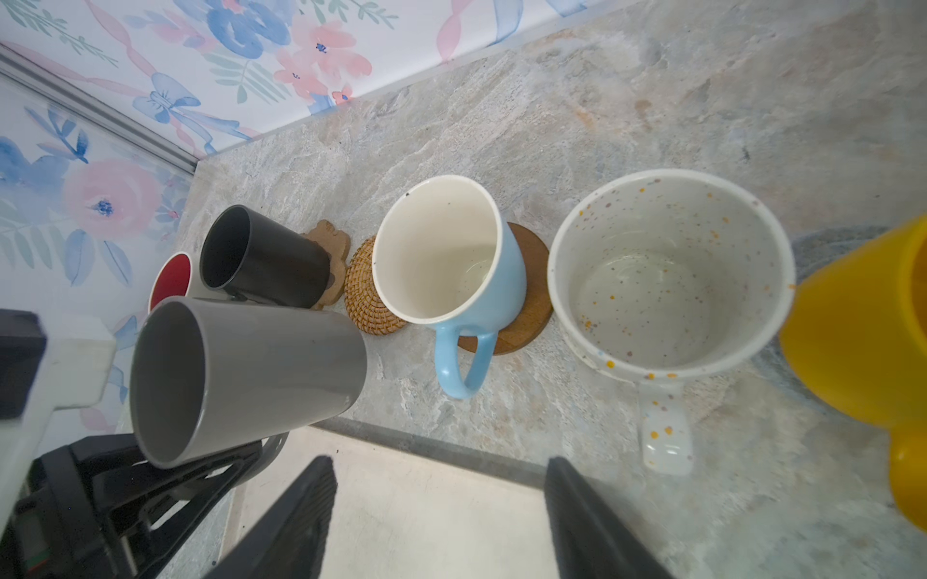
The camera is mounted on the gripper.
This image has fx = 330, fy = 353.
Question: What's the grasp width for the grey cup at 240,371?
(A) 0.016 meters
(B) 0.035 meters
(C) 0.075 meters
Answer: C

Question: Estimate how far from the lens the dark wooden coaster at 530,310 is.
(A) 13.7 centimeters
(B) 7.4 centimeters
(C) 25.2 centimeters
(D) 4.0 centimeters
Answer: C

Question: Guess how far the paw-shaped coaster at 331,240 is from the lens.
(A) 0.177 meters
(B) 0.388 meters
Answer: B

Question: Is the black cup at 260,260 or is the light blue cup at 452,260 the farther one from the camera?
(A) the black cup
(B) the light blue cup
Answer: A

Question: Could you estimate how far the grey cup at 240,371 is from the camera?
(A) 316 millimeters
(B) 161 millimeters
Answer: B

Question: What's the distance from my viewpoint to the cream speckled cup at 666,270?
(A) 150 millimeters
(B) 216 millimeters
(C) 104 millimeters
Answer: B

